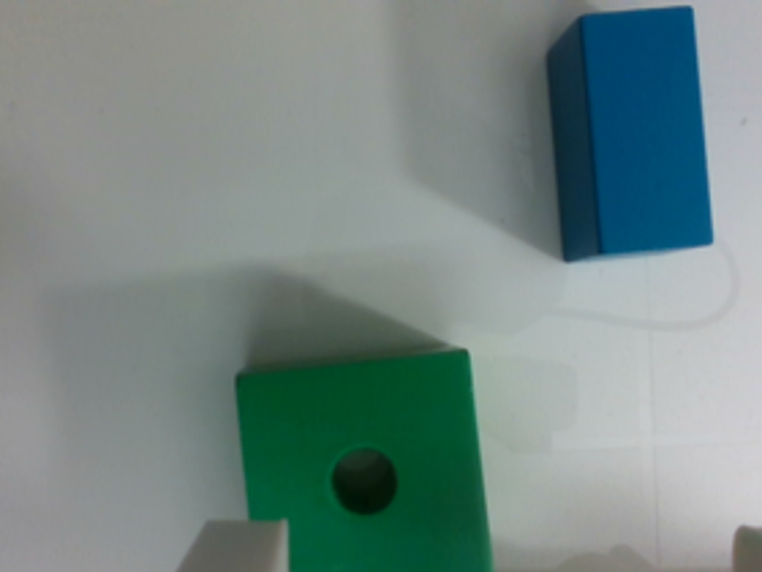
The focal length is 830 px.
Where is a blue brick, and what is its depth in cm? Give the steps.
Location: (624, 66)
Edge pixels: (556, 139), (703, 126)
Size in the image = √((703 - 556)² + (139 - 126)²) = 148 px
Physical size ≈ 3.7 cm
Depth = focal length × physical size / size in the image = 830 × 3.7 / 148 = 20.8 cm
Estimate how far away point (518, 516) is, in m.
0.24
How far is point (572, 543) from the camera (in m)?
0.24
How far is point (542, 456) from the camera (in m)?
0.24
